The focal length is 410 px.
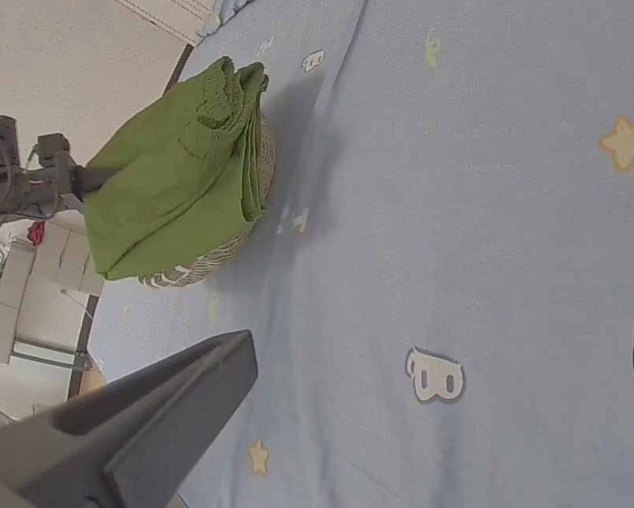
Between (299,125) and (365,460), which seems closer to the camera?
(365,460)

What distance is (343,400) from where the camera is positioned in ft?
1.129

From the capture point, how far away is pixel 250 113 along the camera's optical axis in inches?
17.62

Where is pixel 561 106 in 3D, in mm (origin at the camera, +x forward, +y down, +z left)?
(235, -97, -167)

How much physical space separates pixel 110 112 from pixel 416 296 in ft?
9.398

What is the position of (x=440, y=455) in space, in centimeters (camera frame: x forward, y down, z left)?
(26.3, 13.7, -7.4)

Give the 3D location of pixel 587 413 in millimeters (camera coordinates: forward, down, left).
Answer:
(194, 96, -139)

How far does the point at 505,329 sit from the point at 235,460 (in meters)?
0.337

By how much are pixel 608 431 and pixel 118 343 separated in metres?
0.918

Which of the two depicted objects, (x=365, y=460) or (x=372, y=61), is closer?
(x=365, y=460)

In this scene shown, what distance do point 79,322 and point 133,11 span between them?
7.647 ft

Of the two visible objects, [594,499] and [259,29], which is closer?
[594,499]

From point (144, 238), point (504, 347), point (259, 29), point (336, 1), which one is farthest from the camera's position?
point (259, 29)

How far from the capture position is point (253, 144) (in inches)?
17.72

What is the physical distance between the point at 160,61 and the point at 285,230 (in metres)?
2.539

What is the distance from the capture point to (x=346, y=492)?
32.0 cm

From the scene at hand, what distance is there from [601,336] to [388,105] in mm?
287

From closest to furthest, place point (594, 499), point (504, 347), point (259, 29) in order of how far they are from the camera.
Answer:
point (594, 499)
point (504, 347)
point (259, 29)

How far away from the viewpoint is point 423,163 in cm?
33.0

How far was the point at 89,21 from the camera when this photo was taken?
2.142 meters

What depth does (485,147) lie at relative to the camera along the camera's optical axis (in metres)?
0.282

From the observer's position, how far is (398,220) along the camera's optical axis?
339 millimetres

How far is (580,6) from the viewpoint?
23.0 centimetres
